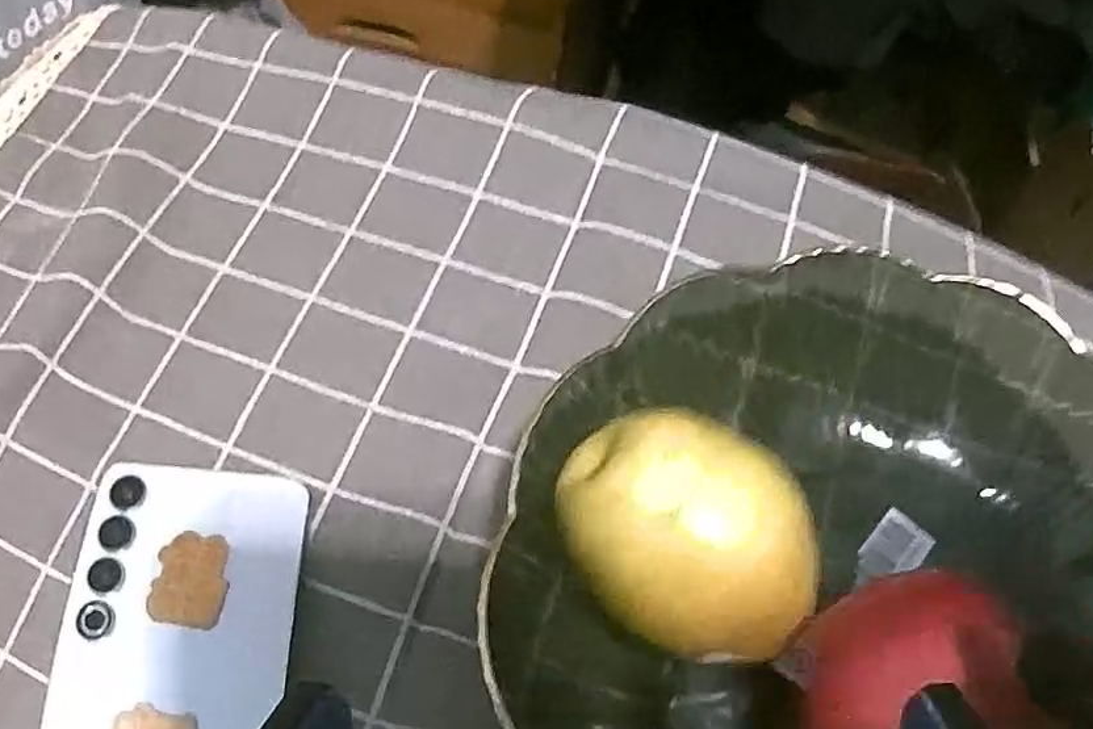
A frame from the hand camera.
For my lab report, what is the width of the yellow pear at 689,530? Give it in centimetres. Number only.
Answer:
7.8
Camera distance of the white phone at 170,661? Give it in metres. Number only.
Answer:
0.199
